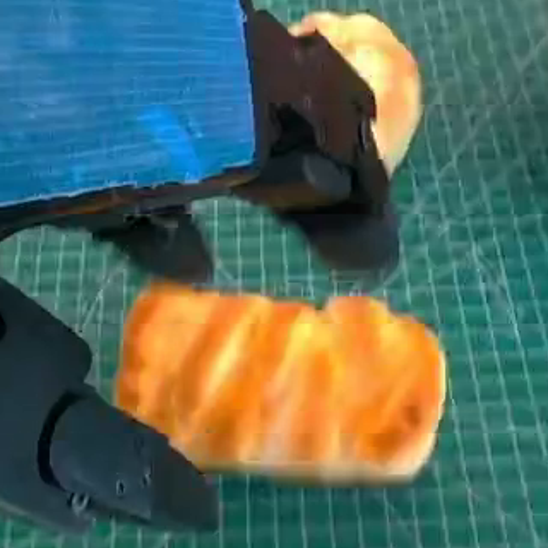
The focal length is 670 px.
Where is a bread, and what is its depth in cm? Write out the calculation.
Location: (254, 384)
Edges: (119, 373), (444, 395)
Size in pixels = √((444 - 119)² + (395 - 373)²) = 326 px
Physical size ≈ 10.5 cm
Distance from the camera = focal length · physical size / size in pixels = 670 · 10.5 / 326 = 21.6 cm
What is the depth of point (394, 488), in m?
0.24
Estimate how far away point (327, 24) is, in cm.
27.9
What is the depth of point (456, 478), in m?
0.24
